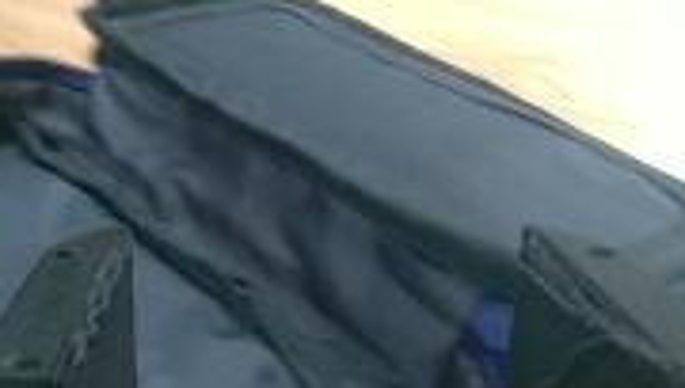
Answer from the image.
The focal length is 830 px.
Distance of the spot at (382,108) from the lens? It's roughly 24.4 centimeters from the lens.
Find the distance between the spot at (534,157) and the camera. Roughly 23.0 centimeters.
Which lies at the greater depth: the spot at (249,47) or the spot at (622,24)? My answer is the spot at (622,24).
Tell me which of the spot at (416,195) and the spot at (108,142) is more distant from the lens. That would be the spot at (108,142).
In the actual world, the spot at (108,142) is how far from the spot at (382,108)? Straight line: 8.7 centimeters.
What's the depth of the spot at (378,138) in this frame? The spot at (378,138) sits about 22.2 centimeters away.
Now find how far the spot at (249,47) is from the spot at (378,138). I'd say 7.6 centimeters.
